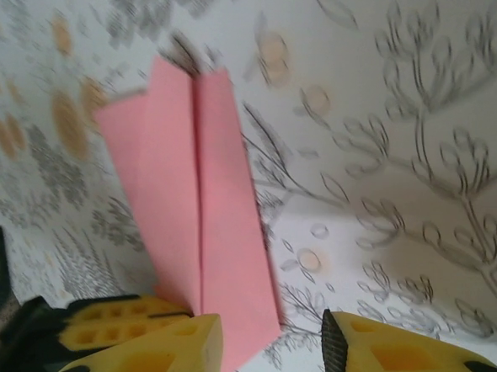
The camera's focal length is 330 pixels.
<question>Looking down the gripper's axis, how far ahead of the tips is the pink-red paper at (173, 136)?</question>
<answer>2.7 inches</answer>
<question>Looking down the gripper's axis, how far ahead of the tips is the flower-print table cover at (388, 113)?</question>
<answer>0.6 inches</answer>
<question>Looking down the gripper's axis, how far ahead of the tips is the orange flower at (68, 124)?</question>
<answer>5.2 inches</answer>
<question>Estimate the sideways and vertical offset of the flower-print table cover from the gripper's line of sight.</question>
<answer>Right: 1.1 inches, up: 2.2 inches</answer>
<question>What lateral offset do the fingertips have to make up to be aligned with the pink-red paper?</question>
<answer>Left: 1.6 inches</answer>
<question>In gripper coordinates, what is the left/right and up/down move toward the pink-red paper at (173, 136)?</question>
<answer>Left: 1.6 inches, up: 1.5 inches</answer>
